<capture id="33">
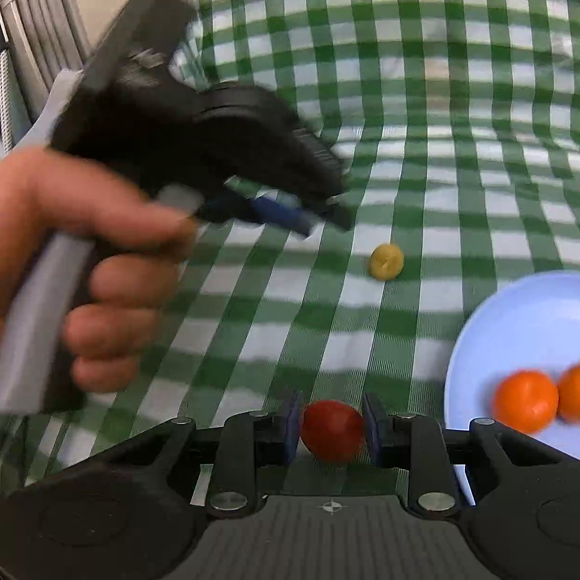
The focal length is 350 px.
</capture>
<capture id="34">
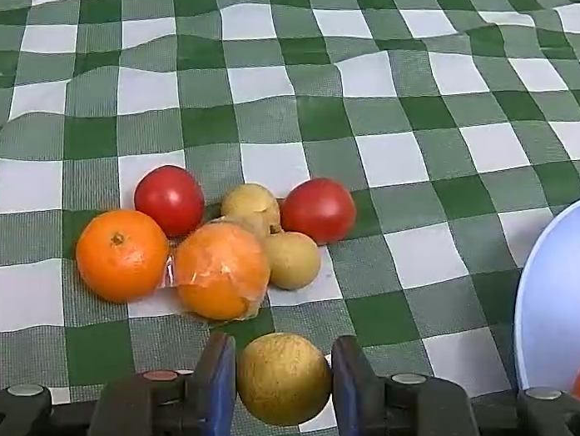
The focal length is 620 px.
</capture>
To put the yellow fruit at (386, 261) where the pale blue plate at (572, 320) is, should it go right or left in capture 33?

Right.

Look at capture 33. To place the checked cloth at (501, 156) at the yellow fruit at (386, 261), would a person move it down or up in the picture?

Down.

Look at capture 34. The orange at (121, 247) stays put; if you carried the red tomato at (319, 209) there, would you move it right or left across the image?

Left.

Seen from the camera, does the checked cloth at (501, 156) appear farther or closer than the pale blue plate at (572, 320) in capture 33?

Farther.

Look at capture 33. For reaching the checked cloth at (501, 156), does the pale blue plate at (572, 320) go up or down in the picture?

Up.

